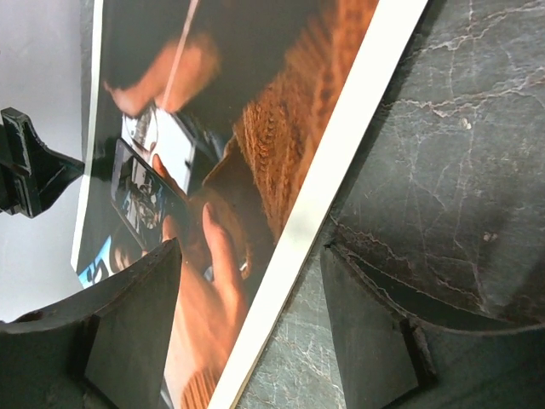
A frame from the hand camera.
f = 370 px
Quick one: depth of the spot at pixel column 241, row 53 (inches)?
roughly 7 in
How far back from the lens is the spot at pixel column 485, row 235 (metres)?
roughly 0.11 m
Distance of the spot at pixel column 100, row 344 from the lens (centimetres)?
roughly 7 cm
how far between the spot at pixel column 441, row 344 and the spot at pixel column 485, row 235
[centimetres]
roughly 7 cm
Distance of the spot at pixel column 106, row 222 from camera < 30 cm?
no
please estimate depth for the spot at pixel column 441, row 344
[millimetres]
roughly 55 mm
